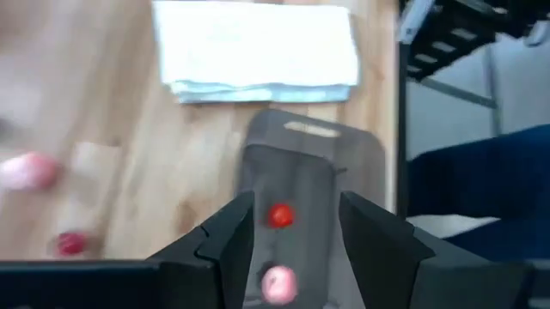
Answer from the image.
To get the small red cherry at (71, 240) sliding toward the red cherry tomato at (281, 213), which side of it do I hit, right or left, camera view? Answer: left
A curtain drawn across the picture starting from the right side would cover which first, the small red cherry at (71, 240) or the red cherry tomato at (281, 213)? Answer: the red cherry tomato
